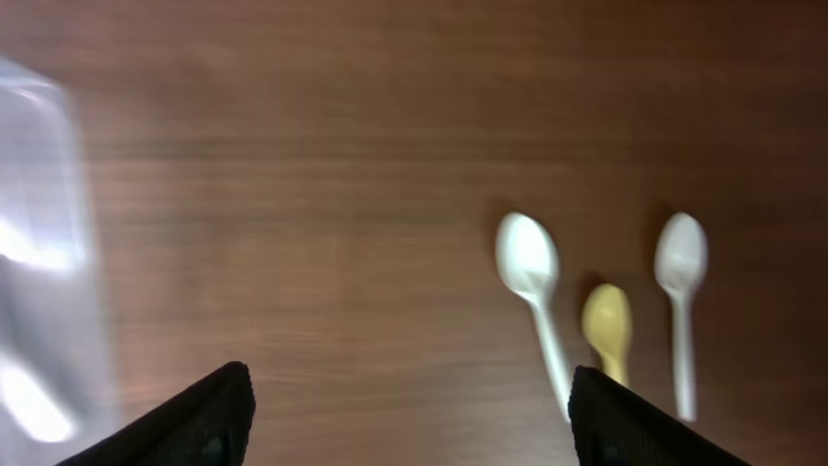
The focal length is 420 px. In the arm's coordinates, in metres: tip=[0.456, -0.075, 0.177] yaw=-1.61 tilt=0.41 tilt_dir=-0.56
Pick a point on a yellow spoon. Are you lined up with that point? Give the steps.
Yellow spoon: at (608, 321)
Going straight down, the gripper lands at: (352, 263)
Gap right in the picture ≈ 0.183 m
Gap up in the picture ≈ -0.046 m
Picture right, in the arm's axes = (cos(yaw), sin(yaw)) = (cos(-1.61), sin(-1.61)) = (-0.039, -0.999)
Picture up, in the arm's axes = (-sin(yaw), cos(yaw)) = (0.999, -0.039)
Move = gap right * picture right + gap up * picture up = 0.183 * (-0.039, -0.999) + (-0.046) * (0.999, -0.039) = (-0.053, -0.181) m
Goal = tip + move = (0.456, -0.075) + (-0.053, -0.181) = (0.403, -0.256) m
Length of the move = sqrt((-0.053)^2 + (-0.181)^2) = 0.189 m
Lined up (within 0.02 m)? 0.189 >= 0.02, so no
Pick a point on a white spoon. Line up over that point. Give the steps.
White spoon: at (682, 244)
Going straight down, the gripper lands at: (352, 263)
Gap right in the picture ≈ 0.238 m
Gap up in the picture ≈ 0.010 m
Picture right, in the arm's axes = (cos(yaw), sin(yaw)) = (cos(-1.61), sin(-1.61)) = (-0.039, -0.999)
Picture up, in the arm's axes = (-sin(yaw), cos(yaw)) = (0.999, -0.039)
Move = gap right * picture right + gap up * picture up = 0.238 * (-0.039, -0.999) + 0.010 * (0.999, -0.039) = (0.001, -0.238) m
Goal = tip + move = (0.456, -0.075) + (0.001, -0.238) = (0.457, -0.313) m
Length of the move = sqrt(0.001^2 + (-0.238)^2) = 0.238 m
Lined up already (within 0.02 m)? 0.238 >= 0.02, so no
